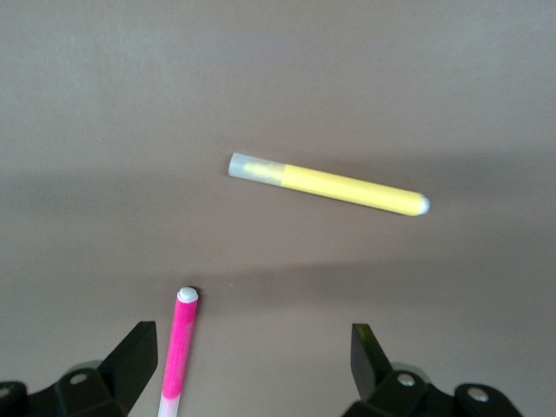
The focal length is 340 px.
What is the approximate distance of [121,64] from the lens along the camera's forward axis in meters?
0.212

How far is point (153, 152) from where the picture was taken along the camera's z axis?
22.6cm

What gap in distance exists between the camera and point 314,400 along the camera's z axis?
10.90 inches

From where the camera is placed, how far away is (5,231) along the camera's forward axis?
24.5 centimetres

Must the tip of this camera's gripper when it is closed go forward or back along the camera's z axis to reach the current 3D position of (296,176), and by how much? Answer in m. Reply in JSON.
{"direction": "forward", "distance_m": 0.055}

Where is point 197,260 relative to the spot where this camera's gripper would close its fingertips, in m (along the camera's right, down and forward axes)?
(-0.050, -0.023, 0.082)

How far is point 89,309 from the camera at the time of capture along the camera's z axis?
0.855 ft

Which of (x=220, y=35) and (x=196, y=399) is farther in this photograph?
(x=196, y=399)

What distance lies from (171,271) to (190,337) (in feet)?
0.190

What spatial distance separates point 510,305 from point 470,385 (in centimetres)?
18.3

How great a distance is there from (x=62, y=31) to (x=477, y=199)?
29.0cm

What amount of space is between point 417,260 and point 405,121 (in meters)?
0.098

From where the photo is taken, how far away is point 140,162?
0.750 ft

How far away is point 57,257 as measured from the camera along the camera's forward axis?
0.818 ft

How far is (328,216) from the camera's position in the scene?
234 millimetres

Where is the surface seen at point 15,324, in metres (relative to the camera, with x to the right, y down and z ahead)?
(-0.212, 0.092, 0.266)

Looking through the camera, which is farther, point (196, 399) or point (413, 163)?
point (196, 399)

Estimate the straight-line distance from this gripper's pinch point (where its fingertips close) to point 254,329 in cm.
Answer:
10.3

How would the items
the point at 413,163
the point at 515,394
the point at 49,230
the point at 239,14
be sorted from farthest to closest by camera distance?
the point at 515,394
the point at 49,230
the point at 413,163
the point at 239,14

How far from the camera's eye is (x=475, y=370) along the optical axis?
10.38 inches

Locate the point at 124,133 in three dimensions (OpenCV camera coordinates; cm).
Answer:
(-10.4, -5.1, 22.3)

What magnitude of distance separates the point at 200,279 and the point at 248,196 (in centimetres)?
7.4

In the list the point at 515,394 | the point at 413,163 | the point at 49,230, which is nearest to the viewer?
the point at 413,163

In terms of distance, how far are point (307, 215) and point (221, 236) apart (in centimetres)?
6.3

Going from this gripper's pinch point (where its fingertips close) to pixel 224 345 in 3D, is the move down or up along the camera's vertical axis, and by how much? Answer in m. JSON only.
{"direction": "down", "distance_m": 0.048}

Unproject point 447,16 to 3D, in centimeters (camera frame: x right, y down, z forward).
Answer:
(10.0, -11.5, 19.9)

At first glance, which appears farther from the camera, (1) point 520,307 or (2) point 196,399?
(2) point 196,399
